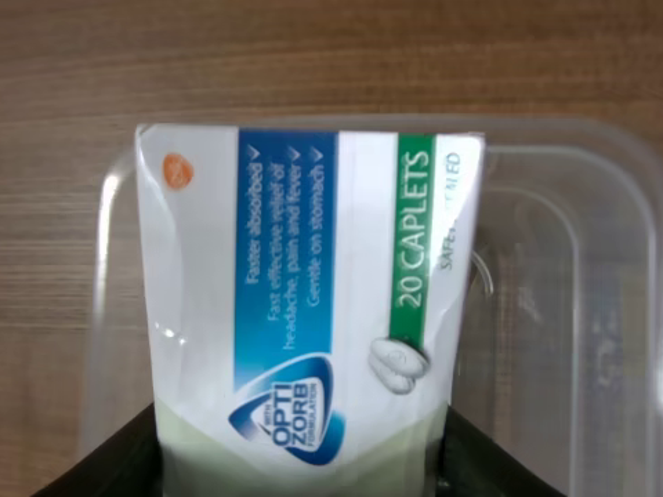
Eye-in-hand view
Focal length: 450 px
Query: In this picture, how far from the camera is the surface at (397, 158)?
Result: approximately 6.7 cm
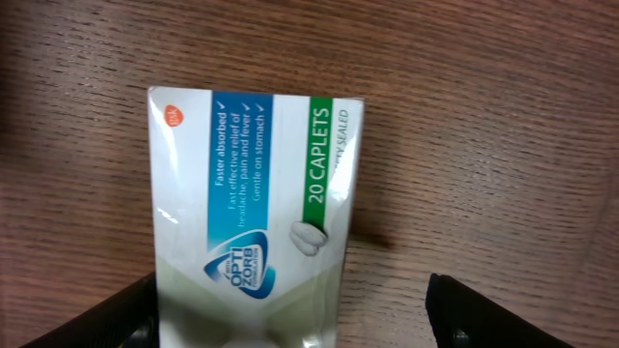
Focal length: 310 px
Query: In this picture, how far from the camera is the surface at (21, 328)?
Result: approximately 11.0 cm
